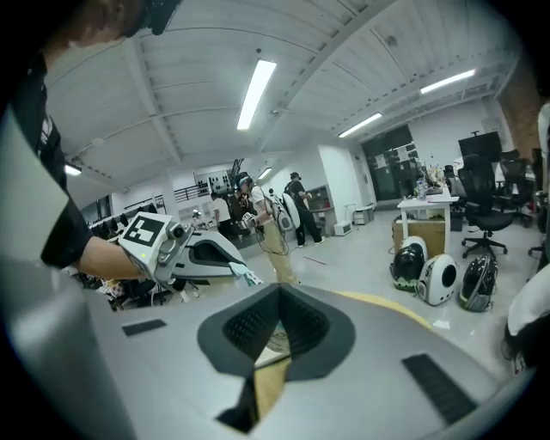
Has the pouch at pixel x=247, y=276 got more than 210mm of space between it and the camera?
no
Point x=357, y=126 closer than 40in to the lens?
no
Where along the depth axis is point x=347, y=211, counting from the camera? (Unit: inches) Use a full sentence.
In camera coordinates, point x=347, y=211 has a depth of 137.5in.
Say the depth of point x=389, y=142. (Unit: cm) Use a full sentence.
Measured from the camera, point x=389, y=142 is 332.3cm away.
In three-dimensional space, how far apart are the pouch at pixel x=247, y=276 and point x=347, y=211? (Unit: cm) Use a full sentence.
As the crow flies, the pouch at pixel x=247, y=276 to point x=347, y=211 is 389.0cm.
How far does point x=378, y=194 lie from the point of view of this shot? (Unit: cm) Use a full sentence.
In camera coordinates, point x=378, y=194 has a depth of 431.6cm.
